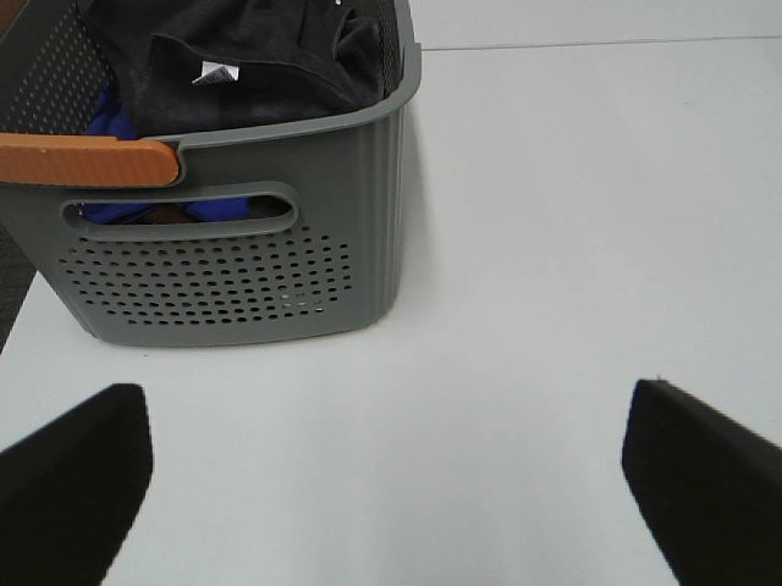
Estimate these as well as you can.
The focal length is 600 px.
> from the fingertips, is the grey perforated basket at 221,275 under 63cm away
yep
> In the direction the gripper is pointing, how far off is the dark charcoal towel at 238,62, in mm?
359mm
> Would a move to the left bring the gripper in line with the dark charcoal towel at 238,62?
yep
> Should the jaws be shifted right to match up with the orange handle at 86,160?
nope
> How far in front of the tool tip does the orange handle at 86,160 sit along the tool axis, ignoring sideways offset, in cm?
17.8cm
